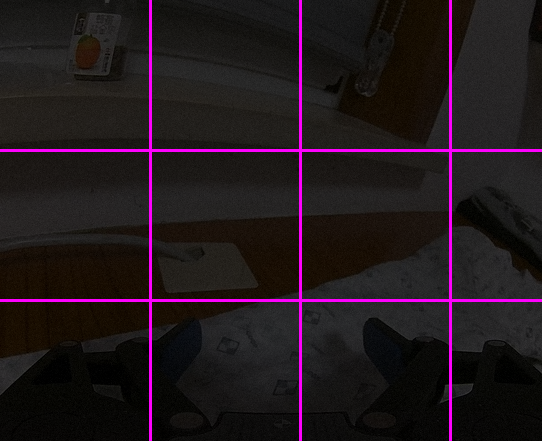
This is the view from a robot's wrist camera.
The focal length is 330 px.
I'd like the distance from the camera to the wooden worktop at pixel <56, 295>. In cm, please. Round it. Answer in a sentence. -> The estimated depth of the wooden worktop at pixel <56, 295> from the camera is 17 cm.
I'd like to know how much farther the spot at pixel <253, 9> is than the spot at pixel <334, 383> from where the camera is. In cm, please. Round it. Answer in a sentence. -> The depth of the spot at pixel <253, 9> exceeds that of the spot at pixel <334, 383> by 13 cm.
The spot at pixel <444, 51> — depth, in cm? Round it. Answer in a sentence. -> In camera coordinates, the spot at pixel <444, 51> has a depth of 34 cm.
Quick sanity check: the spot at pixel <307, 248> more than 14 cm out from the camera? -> Yes.
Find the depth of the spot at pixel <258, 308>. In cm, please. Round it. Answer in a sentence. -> In camera coordinates, the spot at pixel <258, 308> has a depth of 20 cm.
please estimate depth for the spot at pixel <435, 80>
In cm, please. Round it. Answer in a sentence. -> The z-distance from the camera to the spot at pixel <435, 80> is 36 cm.
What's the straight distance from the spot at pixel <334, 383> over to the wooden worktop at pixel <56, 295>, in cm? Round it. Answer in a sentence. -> From the spot at pixel <334, 383> to the wooden worktop at pixel <56, 295> it is 17 cm.
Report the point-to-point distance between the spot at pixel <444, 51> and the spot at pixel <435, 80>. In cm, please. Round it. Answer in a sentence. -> The Euclidean distance from the spot at pixel <444, 51> to the spot at pixel <435, 80> measures 4 cm.
